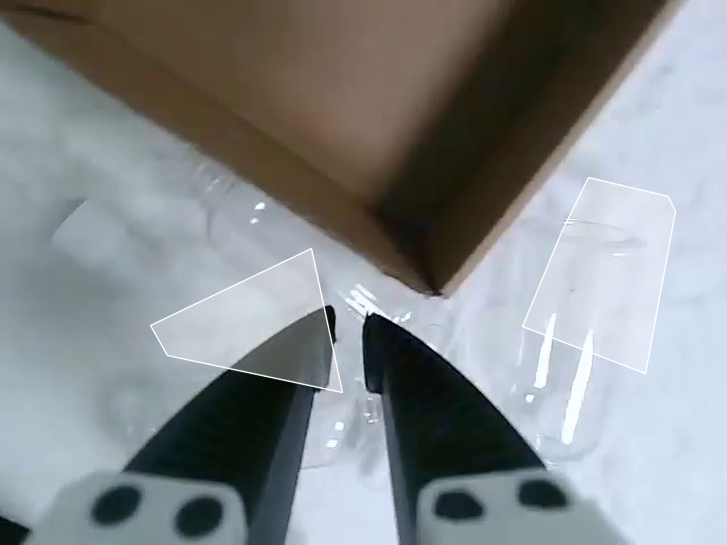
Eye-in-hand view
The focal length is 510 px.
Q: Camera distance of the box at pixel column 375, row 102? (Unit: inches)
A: Approximately 7.9 in.
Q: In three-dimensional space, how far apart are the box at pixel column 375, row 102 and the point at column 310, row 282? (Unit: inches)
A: Approximately 3.0 in.
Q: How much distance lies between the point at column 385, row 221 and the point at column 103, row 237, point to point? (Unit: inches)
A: Approximately 4.5 in.
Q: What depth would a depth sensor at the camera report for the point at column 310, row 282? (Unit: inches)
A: Approximately 8.5 in.
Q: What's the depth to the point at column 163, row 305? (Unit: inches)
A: Approximately 8.6 in.
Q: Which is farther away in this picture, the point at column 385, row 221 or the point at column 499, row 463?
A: The point at column 385, row 221.
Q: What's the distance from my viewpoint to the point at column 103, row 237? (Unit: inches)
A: Approximately 8.2 in.
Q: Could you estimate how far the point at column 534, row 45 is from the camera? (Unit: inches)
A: Approximately 7.7 in.
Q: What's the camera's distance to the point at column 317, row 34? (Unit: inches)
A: Approximately 7.6 in.
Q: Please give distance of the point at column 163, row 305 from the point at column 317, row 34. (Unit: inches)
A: Approximately 5.0 in.
